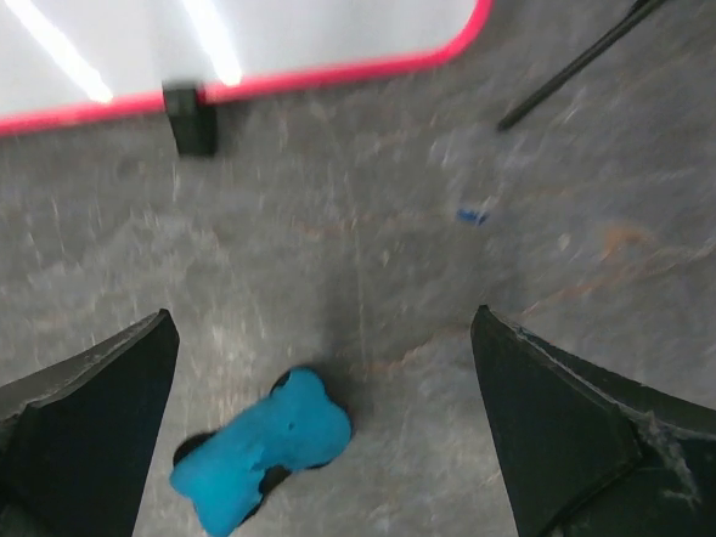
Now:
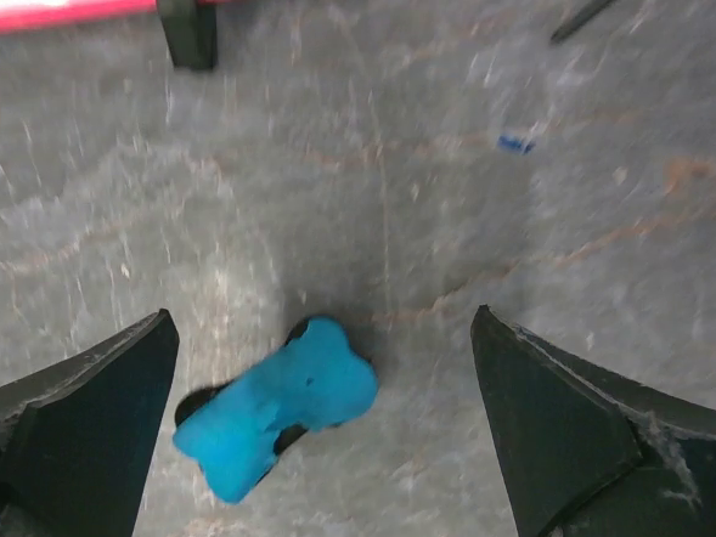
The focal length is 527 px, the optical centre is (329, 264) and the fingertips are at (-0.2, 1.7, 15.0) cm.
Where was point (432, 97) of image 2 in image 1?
[398, 177]
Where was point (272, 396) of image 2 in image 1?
[258, 438]
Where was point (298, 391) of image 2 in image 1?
[281, 435]
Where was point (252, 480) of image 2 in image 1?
[239, 517]
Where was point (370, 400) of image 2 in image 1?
[345, 443]
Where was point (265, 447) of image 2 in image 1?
[251, 486]
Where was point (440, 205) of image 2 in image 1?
[407, 269]
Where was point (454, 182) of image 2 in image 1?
[419, 249]
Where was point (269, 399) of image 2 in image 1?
[255, 441]
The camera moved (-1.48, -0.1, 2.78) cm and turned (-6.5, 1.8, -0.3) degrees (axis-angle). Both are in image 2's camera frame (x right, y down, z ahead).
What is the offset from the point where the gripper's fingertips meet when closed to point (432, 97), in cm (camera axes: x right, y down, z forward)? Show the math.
In image 1: (398, 177)
Lens distortion: small
Corrected for the turn = (398, 177) rotated by (6.5, -1.8, 0.3) degrees = (383, 115)
Shift in x = 383 - 432 = -49 px
Pixels from centre = 383 - 329 = 54 px
Depth = (focal length * move right - pixels from centre * move ahead) / shift = (527 * (-1.48) - 54 * 2.78) / (-49) = (-779.96 - 150.12) / (-49) = -930.08 / (-49) = 19.0 cm
Right of the camera = (x - centre x) * depth / focal length = (432 - 329) * 19.0 / 527 = 3.7 cm
Down from the camera = (y - centre y) * depth / focal length = (97 - 264) * 19.0 / 527 = -6.0 cm
From the fingertips = (right, down, depth) - fingertips = (3.7, -6.0, 19.0) - (-0.2, 1.7, 15.0) = (3.9, -7.7, 4.0) cm
If I closed now, would that point be between the fingertips? no
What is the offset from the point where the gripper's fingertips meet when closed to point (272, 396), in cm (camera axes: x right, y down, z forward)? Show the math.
In image 1: (258, 438)
Lens distortion: small
Corrected for the turn = (258, 438) rotated by (6.5, -1.8, 0.3) degrees = (243, 374)
Shift in x = 243 - 272 = -29 px
Pixels from centre = 243 - 329 = -86 px
Depth = (focal length * move right - pixels from centre * move ahead) / shift = (527 * (-1.48) - (-86) * 2.78) / (-29) = (-779.96 - (-239.08)) / (-29) = -540.88 / (-29) = 18.7 cm
Right of the camera = (x - centre x) * depth / focal length = (272 - 329) * 18.7 / 527 = -2.0 cm
Down from the camera = (y - centre y) * depth / focal length = (396 - 264) * 18.7 / 527 = 4.7 cm
From the fingertips = (right, down, depth) - fingertips = (-2.0, 4.7, 18.7) - (-0.2, 1.7, 15.0) = (-1.8, 3.0, 3.7) cm
If I closed now, would that point be between the fingertips? no
